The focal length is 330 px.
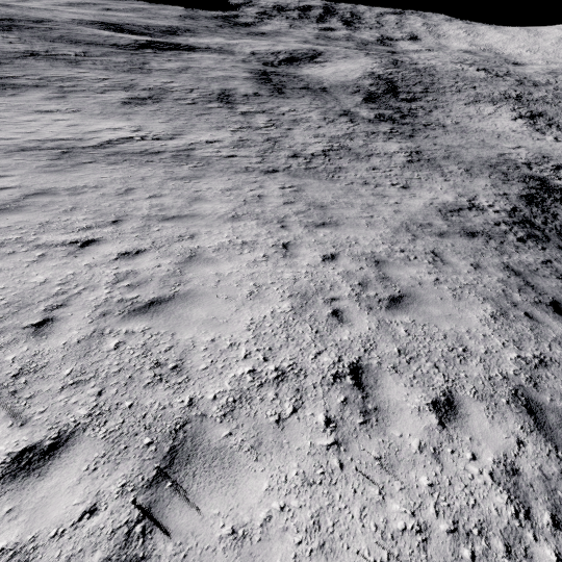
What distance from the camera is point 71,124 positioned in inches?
718

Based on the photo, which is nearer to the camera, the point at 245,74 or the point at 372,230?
the point at 372,230

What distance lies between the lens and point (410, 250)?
8.71m

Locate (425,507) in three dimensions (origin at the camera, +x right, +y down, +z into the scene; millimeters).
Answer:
(1213, 1891, 2831)

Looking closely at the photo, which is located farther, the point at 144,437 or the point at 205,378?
the point at 205,378

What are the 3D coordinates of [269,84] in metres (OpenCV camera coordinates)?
(-1.32, -22.64, 37.65)

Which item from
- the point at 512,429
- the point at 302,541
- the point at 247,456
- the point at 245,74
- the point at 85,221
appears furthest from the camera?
the point at 245,74

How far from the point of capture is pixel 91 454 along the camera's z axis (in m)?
3.00

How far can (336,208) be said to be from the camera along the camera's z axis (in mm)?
11247

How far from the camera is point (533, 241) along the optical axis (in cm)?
1215

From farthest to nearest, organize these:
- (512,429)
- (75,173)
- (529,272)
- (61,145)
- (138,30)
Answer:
(138,30), (61,145), (75,173), (529,272), (512,429)

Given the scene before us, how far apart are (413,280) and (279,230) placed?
355 cm

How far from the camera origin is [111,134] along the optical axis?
17284 mm

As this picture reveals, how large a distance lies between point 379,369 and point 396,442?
1.07 metres

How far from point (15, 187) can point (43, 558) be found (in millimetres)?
10169

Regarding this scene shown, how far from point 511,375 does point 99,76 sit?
129 feet

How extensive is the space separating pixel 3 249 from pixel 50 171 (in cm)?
643

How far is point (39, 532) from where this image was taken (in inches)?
97.3

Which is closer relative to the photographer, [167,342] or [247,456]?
[247,456]

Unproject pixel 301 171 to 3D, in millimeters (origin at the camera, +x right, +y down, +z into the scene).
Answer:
(991, -5256, 15685)

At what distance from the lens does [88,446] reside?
120 inches

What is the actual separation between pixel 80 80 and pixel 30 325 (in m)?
33.7

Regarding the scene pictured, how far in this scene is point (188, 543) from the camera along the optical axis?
2.47m
